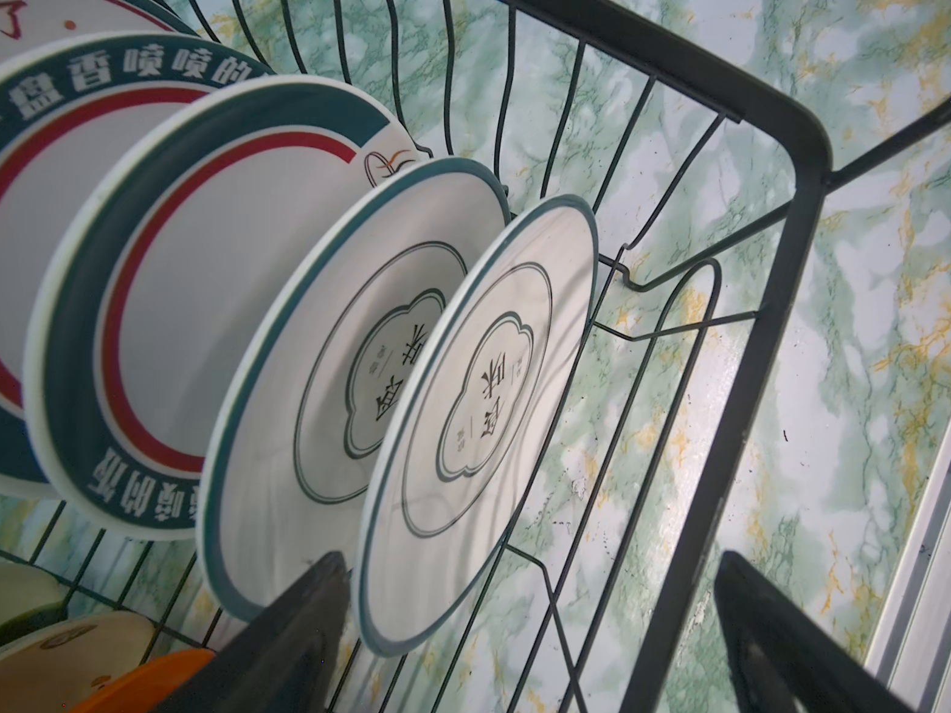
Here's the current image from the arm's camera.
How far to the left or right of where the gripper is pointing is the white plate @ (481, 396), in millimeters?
17 mm to the left
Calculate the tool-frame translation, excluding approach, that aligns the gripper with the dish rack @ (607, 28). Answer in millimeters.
27 mm to the right and 112 mm up
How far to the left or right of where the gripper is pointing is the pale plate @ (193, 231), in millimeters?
100 mm to the left
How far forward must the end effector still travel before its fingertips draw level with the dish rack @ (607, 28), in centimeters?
about 9.9 cm
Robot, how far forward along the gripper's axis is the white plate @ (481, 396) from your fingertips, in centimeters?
about 7.4 cm
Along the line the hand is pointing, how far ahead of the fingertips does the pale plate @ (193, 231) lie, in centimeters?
about 6.3 cm
